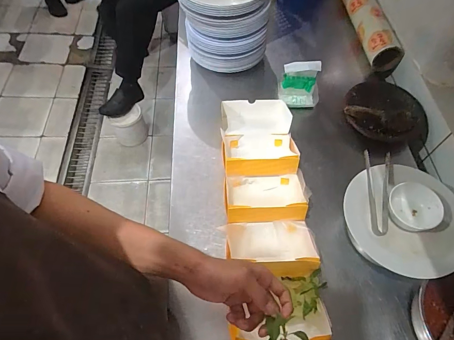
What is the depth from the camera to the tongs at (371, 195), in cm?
59.6
